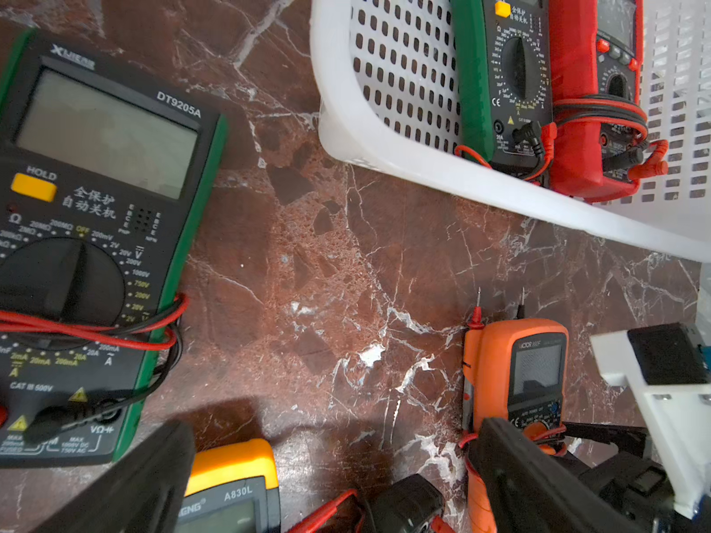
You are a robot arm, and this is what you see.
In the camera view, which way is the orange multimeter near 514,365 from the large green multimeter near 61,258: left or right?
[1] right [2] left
1
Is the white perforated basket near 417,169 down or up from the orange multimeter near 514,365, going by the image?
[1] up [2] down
1
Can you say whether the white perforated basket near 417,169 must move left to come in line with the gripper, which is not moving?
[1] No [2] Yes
2
